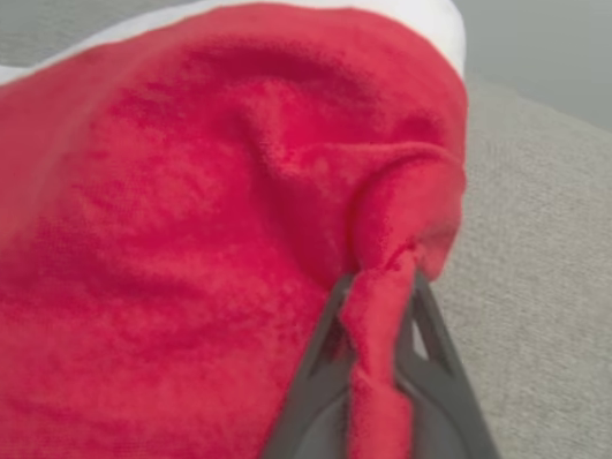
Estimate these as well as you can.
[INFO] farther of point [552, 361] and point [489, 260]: point [489, 260]
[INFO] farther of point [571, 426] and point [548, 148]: point [548, 148]
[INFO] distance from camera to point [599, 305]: 8 inches
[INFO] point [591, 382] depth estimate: 7 inches
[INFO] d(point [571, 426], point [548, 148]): 6 inches
